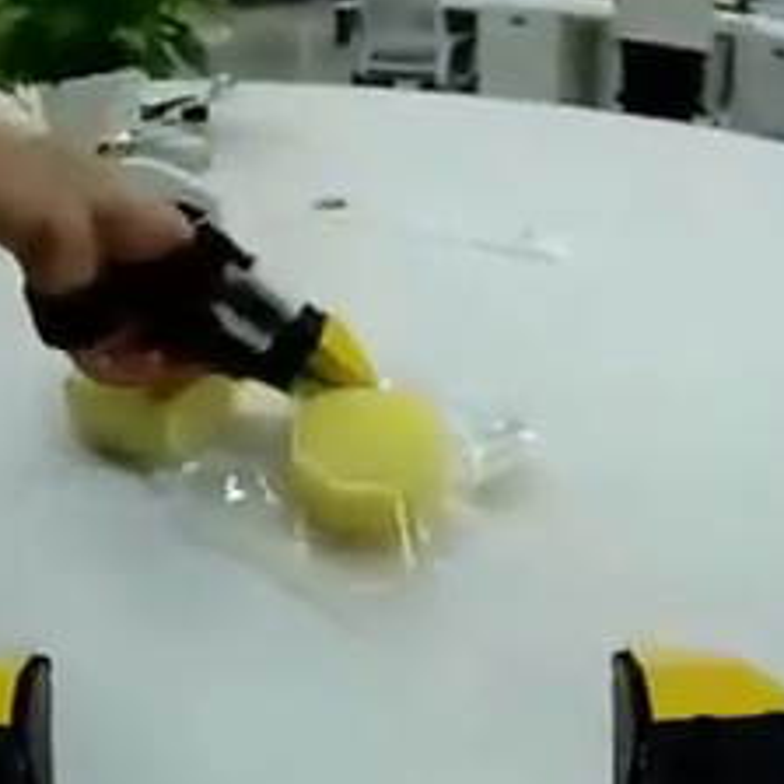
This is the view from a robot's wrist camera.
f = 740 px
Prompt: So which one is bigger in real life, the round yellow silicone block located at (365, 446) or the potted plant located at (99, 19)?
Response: The potted plant.

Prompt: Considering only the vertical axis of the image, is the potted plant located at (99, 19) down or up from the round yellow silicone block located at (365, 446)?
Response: Up.

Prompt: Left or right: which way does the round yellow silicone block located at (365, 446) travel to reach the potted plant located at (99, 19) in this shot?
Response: Left.

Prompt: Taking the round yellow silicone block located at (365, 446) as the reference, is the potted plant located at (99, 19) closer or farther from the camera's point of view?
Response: Farther.

